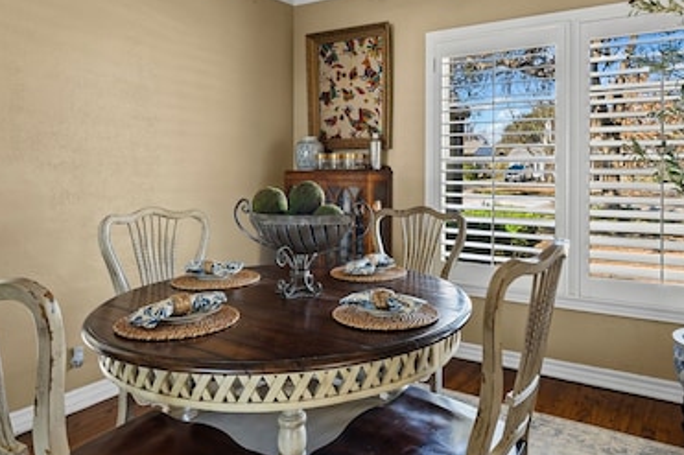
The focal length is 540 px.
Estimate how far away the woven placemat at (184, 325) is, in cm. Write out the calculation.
Endpoints: (114, 334), (240, 318)
Real size ≈ 33.6 cm
Apparent size = √((240 - 114)² + (334 - 318)²) = 127 px
Distance = focal length · real size / apparent size = 540 · 33.6 / 127 = 142.9 cm
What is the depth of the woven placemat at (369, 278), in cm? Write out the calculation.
Endpoints: (329, 275), (406, 274)
Real size ≈ 30.7 cm
Apparent size = √((406 - 329)² + (275 - 274)²) = 77 px
Distance = focal length · real size / apparent size = 540 · 30.7 / 77 = 215.3 cm
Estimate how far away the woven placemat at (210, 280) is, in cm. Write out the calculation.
Endpoints: (170, 284), (261, 277)
Real size ≈ 33.7 cm
Apparent size = √((261 - 170)² + (284 - 277)²) = 91 px
Distance = focal length · real size / apparent size = 540 · 33.7 / 91 = 200.0 cm
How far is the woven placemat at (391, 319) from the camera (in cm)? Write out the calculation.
Endpoints: (332, 317), (437, 319)
Real size ≈ 29.9 cm
Apparent size = √((437 - 332)² + (319 - 317)²) = 105 px
Distance = focal length · real size / apparent size = 540 · 29.9 / 105 = 153.8 cm
